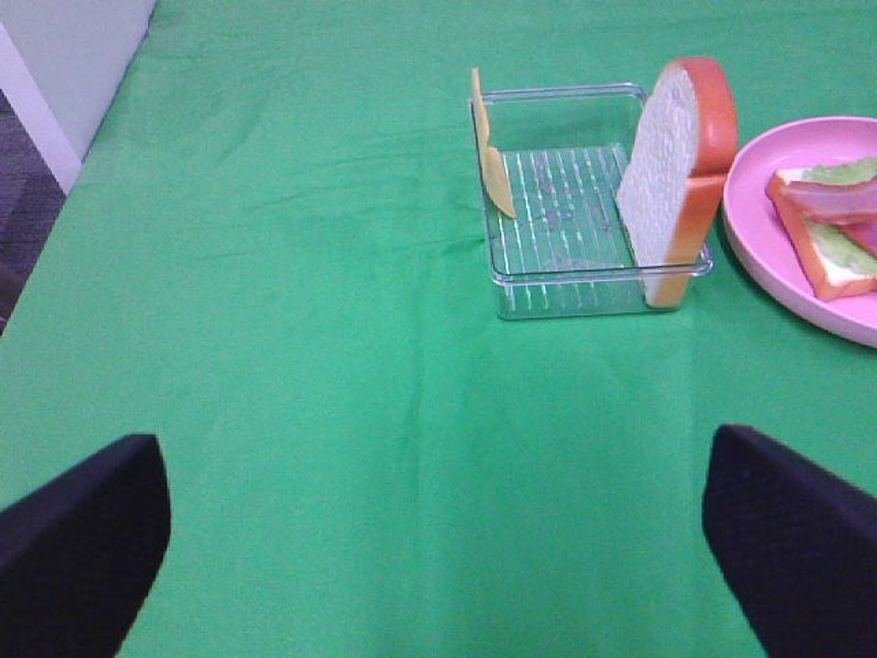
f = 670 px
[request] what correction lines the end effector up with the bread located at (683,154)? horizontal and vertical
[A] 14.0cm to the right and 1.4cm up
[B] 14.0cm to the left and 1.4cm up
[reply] A
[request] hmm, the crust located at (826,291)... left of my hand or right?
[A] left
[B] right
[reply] B
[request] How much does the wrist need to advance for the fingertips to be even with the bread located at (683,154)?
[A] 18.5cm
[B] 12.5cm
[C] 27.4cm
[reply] C
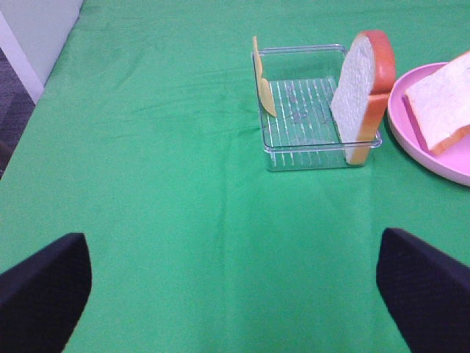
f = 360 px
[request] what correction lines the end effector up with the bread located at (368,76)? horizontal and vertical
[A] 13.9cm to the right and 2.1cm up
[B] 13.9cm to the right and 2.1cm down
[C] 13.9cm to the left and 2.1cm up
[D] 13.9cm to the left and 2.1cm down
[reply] A
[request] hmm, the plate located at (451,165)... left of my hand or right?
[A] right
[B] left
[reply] A
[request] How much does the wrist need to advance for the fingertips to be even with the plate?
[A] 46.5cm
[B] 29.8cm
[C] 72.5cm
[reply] B
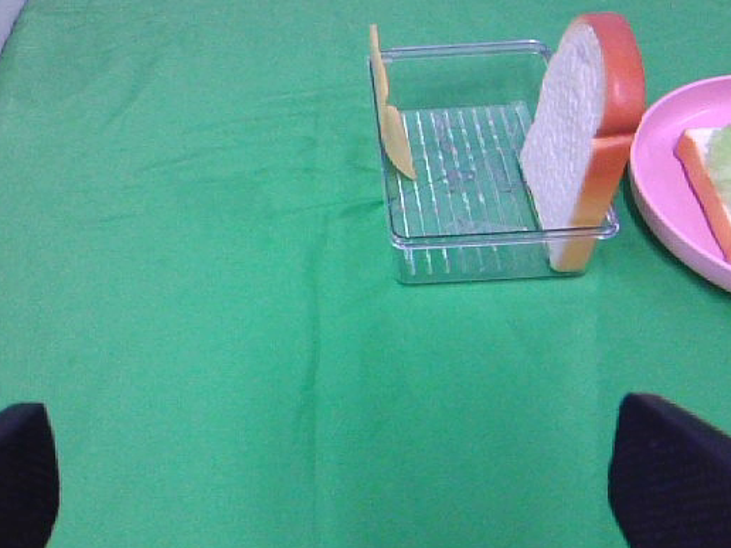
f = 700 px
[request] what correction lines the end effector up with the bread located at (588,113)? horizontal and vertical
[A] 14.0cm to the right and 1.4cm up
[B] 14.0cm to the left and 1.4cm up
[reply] A
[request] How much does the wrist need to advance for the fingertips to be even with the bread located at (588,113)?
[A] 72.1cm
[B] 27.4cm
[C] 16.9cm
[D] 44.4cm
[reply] B
